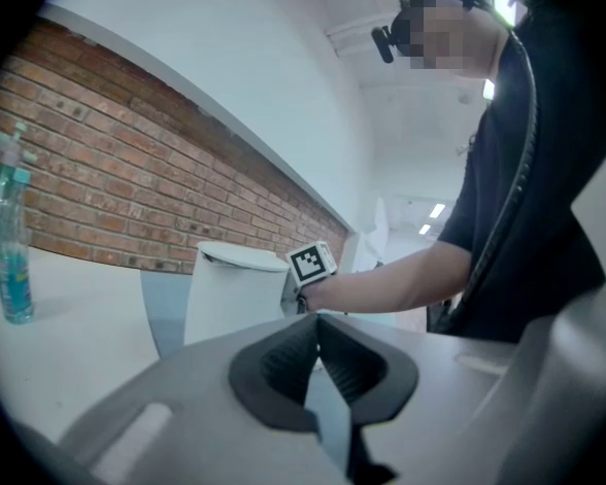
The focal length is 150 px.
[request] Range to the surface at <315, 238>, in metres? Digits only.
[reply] 1.467
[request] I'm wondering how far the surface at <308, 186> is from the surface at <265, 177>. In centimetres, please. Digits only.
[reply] 31.4
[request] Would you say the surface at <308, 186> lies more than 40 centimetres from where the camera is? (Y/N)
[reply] Y
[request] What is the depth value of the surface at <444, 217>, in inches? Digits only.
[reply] 148.3
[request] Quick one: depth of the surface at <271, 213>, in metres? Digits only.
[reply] 0.945
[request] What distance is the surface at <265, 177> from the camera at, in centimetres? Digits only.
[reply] 84.4
